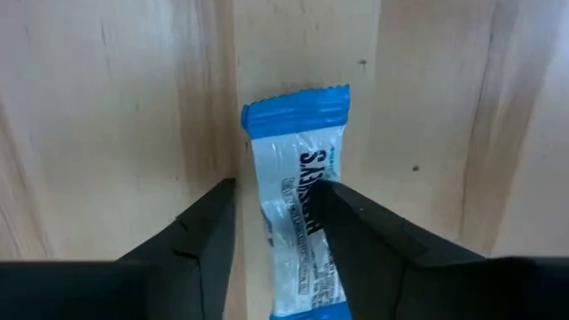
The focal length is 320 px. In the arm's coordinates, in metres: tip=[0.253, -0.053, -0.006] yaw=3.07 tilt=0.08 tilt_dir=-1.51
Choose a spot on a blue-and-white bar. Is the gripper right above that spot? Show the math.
Blue-and-white bar: pixel (297, 224)
Where the gripper would land: (287, 198)
Offset right in the image: about 0.002 m
Offset up in the image: about -0.004 m
Image right, in the arm's axes = (cos(yaw), sin(yaw)) = (cos(3.07), sin(3.07)) = (-0.997, 0.072)
Image up, in the arm's axes = (-sin(yaw), cos(yaw)) = (-0.072, -0.997)
Move = offset right * image right + offset up * image up = 0.002 * (-0.997, 0.072) + (-0.004) * (-0.072, -0.997) = (-0.002, 0.004) m
New position = tip + move = (0.253, -0.053) + (-0.002, 0.004) = (0.251, -0.049) m
Length of the move = sqrt((-0.002)^2 + 0.004^2) = 0.004 m
Lined up (within 0.02 m)? 0.004 < 0.02, so yes
